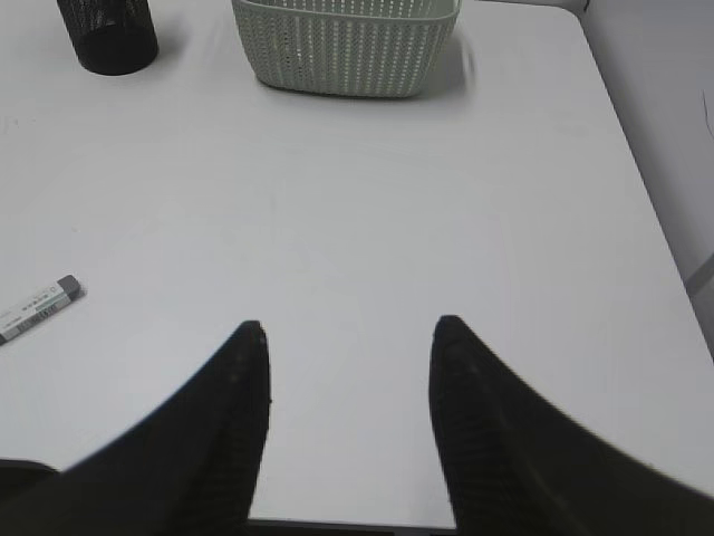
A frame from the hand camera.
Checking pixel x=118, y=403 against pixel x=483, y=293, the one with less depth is pixel x=118, y=403.
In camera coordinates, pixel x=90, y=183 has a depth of 43.4 cm.
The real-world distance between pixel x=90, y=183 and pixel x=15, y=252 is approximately 7.6 cm.
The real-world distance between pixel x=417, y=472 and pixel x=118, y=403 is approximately 18.2 cm.
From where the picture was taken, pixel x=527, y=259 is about 41.5 cm away.
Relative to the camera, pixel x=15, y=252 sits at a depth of 39.1 cm.
